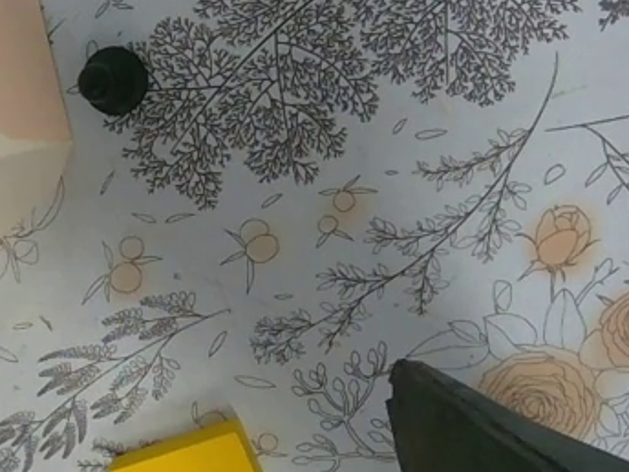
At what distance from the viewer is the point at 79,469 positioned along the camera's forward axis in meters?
0.280

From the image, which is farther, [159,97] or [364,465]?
[364,465]

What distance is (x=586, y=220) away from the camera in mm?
262

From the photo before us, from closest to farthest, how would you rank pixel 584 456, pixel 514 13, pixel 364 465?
pixel 584 456 < pixel 514 13 < pixel 364 465

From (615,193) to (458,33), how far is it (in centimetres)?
6.8

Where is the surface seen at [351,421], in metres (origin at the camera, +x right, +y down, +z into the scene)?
(0.012, 0.064, 0.276)

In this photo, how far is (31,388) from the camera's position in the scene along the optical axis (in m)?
0.273

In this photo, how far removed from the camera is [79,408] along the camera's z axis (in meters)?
0.275

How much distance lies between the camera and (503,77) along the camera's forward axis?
25.3cm

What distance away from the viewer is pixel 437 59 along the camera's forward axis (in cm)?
25.2

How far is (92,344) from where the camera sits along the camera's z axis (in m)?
0.269

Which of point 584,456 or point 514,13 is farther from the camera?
point 514,13

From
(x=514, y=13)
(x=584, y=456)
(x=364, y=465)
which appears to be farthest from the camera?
(x=364, y=465)

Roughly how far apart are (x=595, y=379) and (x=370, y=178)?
0.098m

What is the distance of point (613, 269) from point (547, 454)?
0.577 ft

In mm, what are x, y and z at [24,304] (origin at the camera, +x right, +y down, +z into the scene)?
(-102, 24, 266)

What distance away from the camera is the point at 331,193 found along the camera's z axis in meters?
0.259

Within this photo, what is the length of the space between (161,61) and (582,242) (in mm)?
143

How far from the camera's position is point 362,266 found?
264 millimetres

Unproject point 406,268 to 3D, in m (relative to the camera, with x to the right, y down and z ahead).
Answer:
(0.028, 0.011, 0.265)

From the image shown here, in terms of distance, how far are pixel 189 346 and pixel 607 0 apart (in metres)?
0.165

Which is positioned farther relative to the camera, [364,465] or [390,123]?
[364,465]

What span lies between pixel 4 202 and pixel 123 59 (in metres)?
0.064
